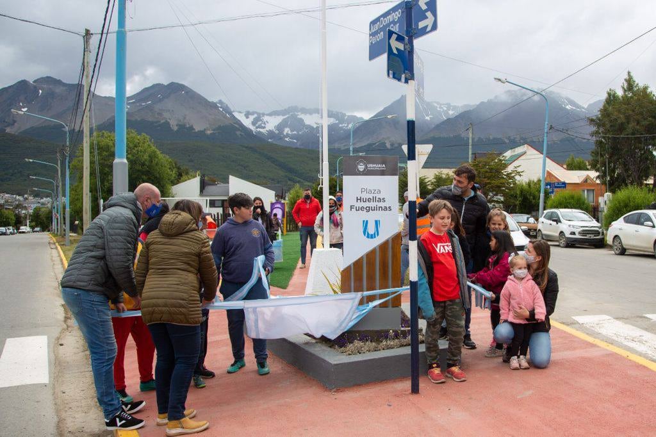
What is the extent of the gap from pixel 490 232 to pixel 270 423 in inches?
132

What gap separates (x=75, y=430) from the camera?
4.61 m

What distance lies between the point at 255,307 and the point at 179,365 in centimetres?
112

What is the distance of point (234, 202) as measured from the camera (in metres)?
5.57

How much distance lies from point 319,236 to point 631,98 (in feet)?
164

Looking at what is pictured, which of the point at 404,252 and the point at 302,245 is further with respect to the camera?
the point at 302,245

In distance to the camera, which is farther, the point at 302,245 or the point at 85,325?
the point at 302,245

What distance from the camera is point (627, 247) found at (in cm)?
1906

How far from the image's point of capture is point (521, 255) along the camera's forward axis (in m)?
5.77

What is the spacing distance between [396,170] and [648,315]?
4987 mm

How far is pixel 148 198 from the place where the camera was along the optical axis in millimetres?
4699

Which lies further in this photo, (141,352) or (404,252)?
(404,252)

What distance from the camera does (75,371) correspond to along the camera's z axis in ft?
20.9

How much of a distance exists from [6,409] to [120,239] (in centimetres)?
229

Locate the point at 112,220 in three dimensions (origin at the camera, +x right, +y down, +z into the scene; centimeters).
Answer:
(-166, 2, 428)

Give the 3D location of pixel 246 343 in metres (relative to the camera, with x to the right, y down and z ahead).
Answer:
(-1.01, 1.55, 6.89)

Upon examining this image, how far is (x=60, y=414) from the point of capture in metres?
5.02

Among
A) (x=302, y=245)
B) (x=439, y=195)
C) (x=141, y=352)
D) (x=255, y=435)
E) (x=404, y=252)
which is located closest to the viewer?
(x=255, y=435)

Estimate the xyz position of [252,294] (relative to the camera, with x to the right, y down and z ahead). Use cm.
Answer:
(-78, 78, 568)

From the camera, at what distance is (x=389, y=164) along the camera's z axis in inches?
243

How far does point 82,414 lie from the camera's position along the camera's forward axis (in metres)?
5.00

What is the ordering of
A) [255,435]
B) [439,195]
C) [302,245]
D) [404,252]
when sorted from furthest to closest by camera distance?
[302,245], [404,252], [439,195], [255,435]

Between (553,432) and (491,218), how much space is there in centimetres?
284
